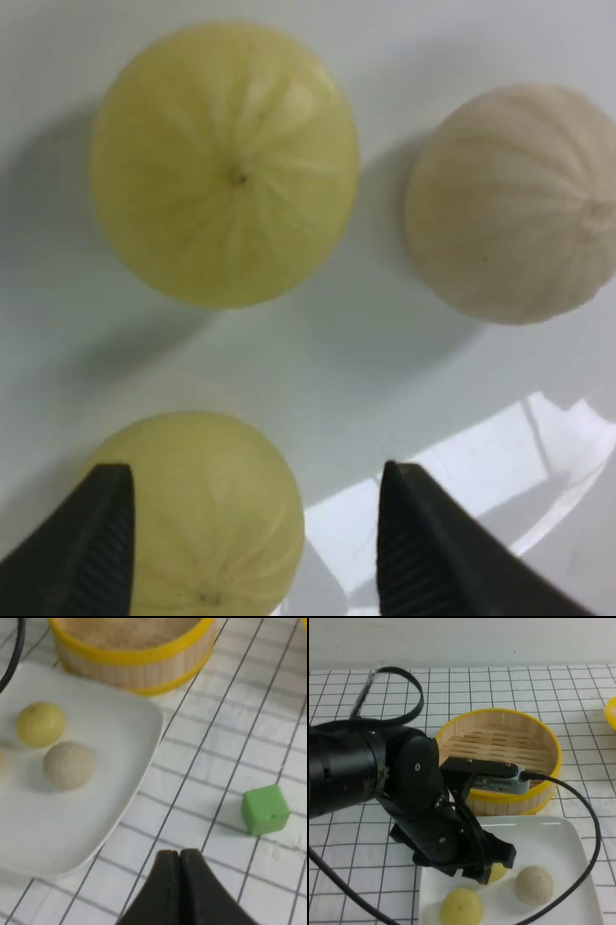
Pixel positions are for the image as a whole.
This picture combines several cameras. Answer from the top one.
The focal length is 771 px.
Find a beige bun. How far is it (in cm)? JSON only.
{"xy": [519, 200], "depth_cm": 15.2}
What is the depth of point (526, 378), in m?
0.20
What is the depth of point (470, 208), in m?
0.16
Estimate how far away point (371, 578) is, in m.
0.20
